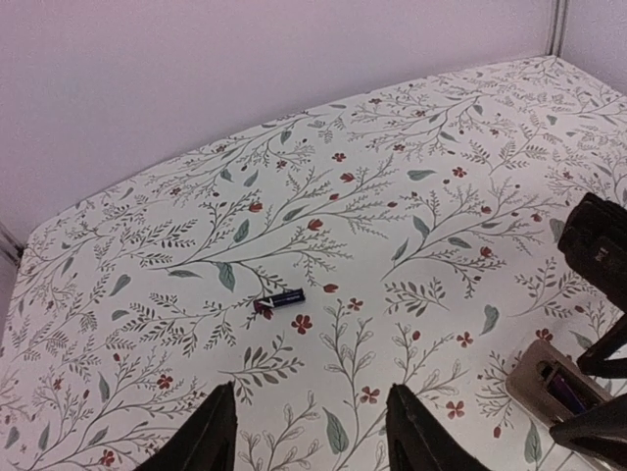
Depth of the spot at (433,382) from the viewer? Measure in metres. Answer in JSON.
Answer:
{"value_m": 0.212}
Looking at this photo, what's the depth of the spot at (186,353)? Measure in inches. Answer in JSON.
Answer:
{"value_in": 10.2}
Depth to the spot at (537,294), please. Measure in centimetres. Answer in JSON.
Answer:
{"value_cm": 23.5}
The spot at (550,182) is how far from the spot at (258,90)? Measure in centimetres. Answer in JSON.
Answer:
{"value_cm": 40.5}
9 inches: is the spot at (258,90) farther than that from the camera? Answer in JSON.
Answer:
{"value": true}
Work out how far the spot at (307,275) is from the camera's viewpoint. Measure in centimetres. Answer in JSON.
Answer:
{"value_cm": 29.2}
